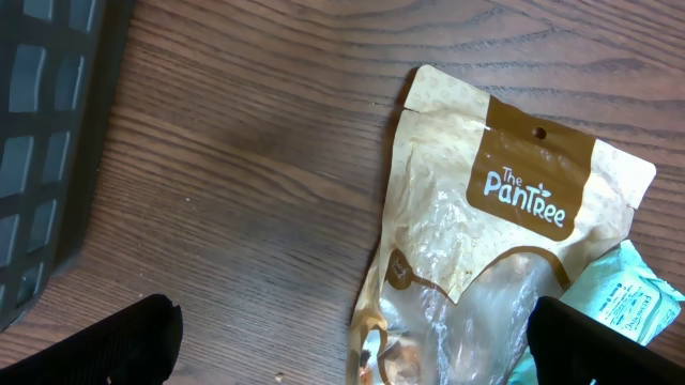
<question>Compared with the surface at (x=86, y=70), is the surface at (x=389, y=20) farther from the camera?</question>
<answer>yes</answer>
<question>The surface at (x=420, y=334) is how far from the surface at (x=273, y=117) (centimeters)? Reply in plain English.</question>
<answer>Around 15.0 centimetres, point to point.</answer>
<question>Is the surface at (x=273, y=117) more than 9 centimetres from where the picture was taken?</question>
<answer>yes</answer>
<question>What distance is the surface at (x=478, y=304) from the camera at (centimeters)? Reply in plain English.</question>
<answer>Close to 18.2 centimetres.</answer>
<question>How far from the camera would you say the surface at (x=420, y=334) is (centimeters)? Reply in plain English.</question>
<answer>Somewhere near 18.9 centimetres.</answer>
